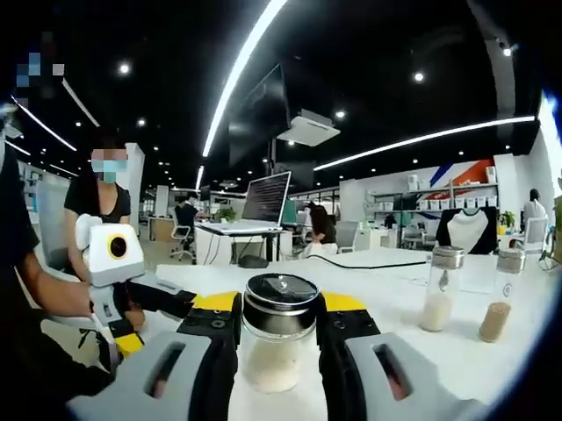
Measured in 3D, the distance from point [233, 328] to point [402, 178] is 227.6 inches.
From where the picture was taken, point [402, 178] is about 176.4 inches away.
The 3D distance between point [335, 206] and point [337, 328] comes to 229.9 inches.
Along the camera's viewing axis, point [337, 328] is 2.5 inches out.
